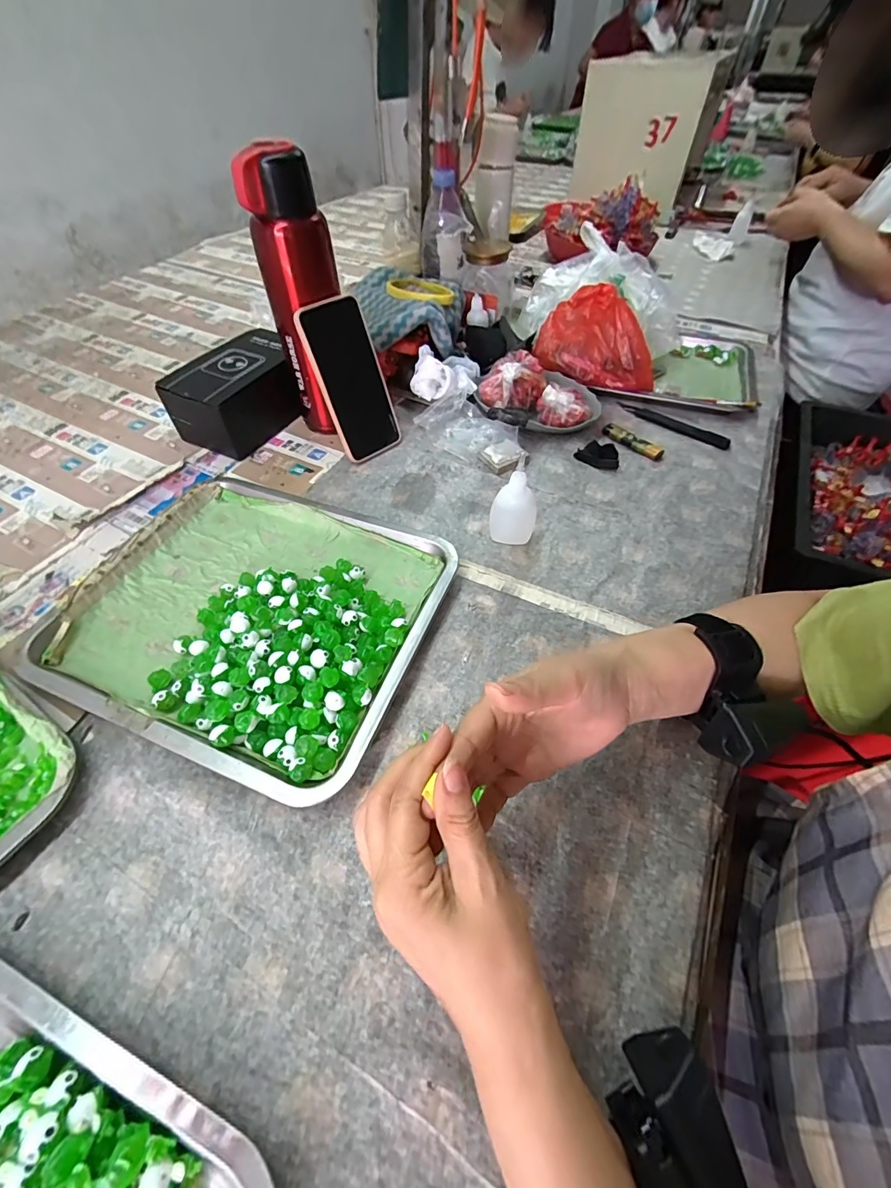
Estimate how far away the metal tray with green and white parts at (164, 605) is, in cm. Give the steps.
Edges: (50, 615), (362, 760)
Physical span across the line of sight ≈ 31.1 cm
Apparent span = √((362 - 50)² + (760 - 615)²) = 344 px
Focal length ≈ 440 px
Depth = focal length × physical span / apparent span = 440 × 31.1 / 344 = 39.8 cm
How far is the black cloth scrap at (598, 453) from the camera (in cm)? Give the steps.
Edges: (574, 452), (619, 460)
Physical span across the line of sight ≈ 5.6 cm
Apparent span = √((619 - 574)² + (460 - 452)²) = 46 px
Depth = focal length × physical span / apparent span = 440 × 5.6 / 46 = 53.6 cm
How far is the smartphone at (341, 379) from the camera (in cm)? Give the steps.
Edges: (319, 302), (375, 458)
Physical span across the line of sight ≈ 19.3 cm
Apparent span = √((375 - 319)² + (458 - 302)²) = 166 px
Depth = focal length × physical span / apparent span = 440 × 19.3 / 166 = 51.2 cm
